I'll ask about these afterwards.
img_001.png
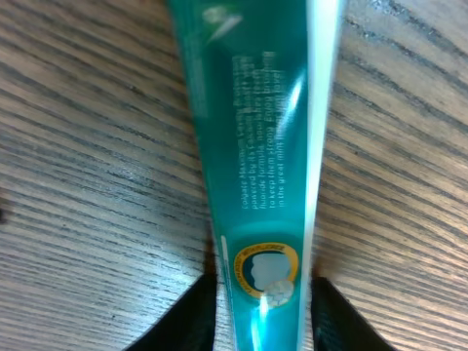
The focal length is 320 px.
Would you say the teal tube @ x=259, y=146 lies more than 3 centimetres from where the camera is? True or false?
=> true
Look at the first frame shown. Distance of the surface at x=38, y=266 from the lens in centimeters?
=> 9.6 centimetres
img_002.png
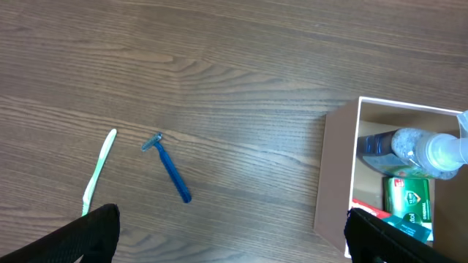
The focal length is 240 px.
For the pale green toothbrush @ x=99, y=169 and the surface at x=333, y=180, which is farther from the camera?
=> the pale green toothbrush @ x=99, y=169
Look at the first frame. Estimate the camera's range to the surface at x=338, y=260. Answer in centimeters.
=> 9.0 centimetres
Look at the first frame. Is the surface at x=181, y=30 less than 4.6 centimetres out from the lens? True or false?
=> false
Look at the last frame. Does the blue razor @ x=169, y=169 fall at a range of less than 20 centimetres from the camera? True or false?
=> false
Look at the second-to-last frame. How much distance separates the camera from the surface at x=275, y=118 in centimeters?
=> 6.5 centimetres
